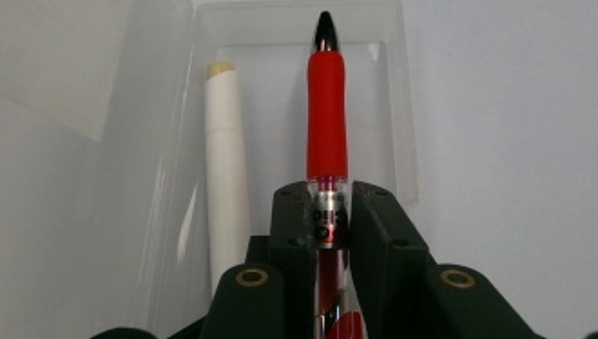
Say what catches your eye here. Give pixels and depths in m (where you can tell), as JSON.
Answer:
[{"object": "clear plastic case", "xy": [301, 13]}, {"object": "white stick", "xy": [225, 169], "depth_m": 0.127}, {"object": "red pen", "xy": [327, 107], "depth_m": 0.100}]

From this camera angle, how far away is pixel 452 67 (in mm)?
149

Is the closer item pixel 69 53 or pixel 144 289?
pixel 69 53

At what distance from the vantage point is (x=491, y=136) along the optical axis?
13.7cm

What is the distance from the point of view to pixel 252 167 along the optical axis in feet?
0.454

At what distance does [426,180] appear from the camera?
0.435 feet

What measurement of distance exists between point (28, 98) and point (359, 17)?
0.110 metres

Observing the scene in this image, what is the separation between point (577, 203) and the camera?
4.96 inches

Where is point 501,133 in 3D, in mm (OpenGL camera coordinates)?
(70, 12, -137)

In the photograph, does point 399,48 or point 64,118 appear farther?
point 399,48

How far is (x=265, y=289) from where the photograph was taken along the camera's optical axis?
0.065 meters

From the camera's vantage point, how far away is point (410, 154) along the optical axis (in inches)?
5.36

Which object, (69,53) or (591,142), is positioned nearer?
(69,53)

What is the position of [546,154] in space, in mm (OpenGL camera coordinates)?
(83, 5, -133)

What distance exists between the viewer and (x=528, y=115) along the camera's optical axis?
0.139 m

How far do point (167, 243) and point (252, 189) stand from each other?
0.034 meters

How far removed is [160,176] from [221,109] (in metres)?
0.033

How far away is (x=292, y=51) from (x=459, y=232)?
0.298ft
